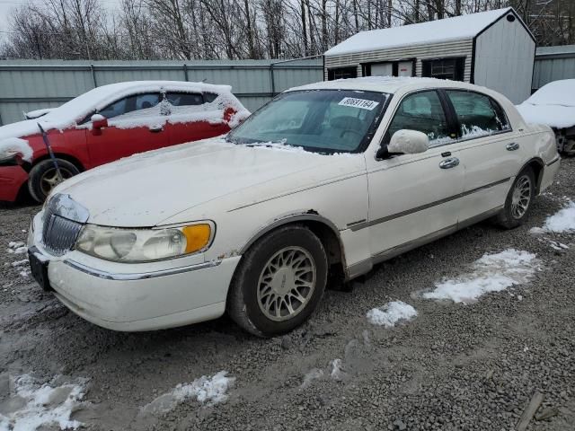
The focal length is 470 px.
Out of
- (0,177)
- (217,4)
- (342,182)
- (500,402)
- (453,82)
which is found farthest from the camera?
(217,4)

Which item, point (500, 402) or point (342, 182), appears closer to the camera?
point (500, 402)

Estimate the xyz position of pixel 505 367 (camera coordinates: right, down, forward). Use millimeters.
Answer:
(1224, 856, 2646)

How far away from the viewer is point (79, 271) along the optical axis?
2.48m

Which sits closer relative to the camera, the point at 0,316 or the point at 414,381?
the point at 414,381

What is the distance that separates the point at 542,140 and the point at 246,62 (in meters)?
12.9

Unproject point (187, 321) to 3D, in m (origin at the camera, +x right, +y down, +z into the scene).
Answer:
(-0.54, 0.58, 2.56)

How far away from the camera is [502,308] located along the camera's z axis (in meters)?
3.31

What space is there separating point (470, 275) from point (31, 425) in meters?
3.20

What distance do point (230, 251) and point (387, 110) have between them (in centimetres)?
167

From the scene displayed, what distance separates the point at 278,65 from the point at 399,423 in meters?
15.9

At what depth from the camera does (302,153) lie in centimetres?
327

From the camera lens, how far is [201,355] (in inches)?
112

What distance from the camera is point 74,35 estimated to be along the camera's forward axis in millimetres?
31266

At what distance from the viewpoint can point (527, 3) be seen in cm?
2028

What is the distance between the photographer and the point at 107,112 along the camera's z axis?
6695mm

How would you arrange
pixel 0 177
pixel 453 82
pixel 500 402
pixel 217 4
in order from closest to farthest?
pixel 500 402
pixel 453 82
pixel 0 177
pixel 217 4

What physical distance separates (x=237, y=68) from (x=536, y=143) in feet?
41.3

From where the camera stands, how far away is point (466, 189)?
13.1 feet

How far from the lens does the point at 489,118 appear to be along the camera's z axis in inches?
173

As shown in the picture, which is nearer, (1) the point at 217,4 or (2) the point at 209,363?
(2) the point at 209,363

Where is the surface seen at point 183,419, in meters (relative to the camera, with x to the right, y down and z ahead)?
(-0.51, 1.00, 2.31)

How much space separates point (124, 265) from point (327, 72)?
641 inches
